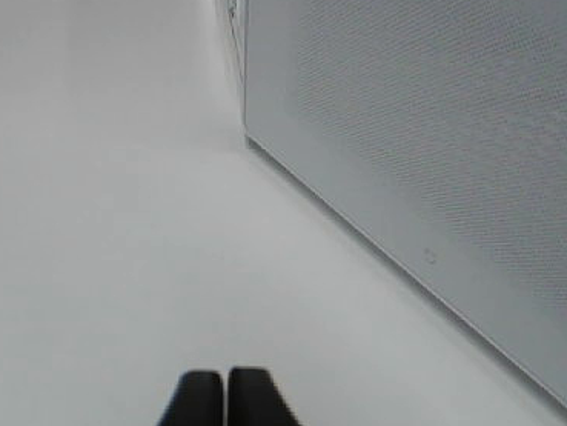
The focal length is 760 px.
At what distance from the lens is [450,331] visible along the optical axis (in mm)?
445

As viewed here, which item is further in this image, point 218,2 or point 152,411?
point 218,2

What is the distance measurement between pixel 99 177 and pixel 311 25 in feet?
0.605

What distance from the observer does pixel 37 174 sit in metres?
0.517

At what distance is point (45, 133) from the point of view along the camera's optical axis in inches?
21.59

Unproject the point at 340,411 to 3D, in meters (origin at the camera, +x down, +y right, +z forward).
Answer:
(0.105, 0.030, 0.404)

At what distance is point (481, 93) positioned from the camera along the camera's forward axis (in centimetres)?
35.5

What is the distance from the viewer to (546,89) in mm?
328

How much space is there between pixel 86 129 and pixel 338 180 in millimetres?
199

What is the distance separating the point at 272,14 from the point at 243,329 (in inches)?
7.41

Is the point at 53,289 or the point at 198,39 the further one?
the point at 198,39

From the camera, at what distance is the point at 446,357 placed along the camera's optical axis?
0.432 meters

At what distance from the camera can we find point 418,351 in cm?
43.4

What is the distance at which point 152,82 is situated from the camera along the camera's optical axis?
597mm

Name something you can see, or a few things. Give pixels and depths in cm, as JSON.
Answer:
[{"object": "perforated door", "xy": [501, 122], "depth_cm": 35.4}]

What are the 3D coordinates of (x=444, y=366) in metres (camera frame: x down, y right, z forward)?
(0.085, 0.089, 0.428)

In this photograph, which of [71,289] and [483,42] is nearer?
[483,42]

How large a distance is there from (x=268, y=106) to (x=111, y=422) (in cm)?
22.9
